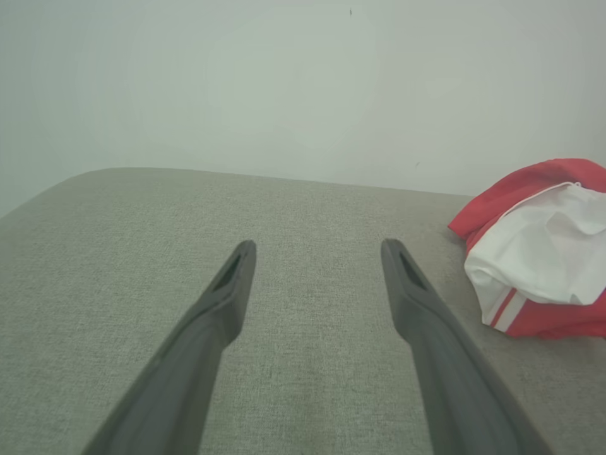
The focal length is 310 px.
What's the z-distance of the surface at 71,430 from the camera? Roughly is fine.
Around 16 centimetres.
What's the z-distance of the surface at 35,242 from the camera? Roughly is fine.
Around 29 centimetres.
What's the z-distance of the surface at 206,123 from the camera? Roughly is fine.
Around 59 centimetres.
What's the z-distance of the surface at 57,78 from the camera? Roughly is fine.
Around 55 centimetres.
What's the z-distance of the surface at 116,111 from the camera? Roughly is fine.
Around 58 centimetres.
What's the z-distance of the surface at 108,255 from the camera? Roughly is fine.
Around 27 centimetres.
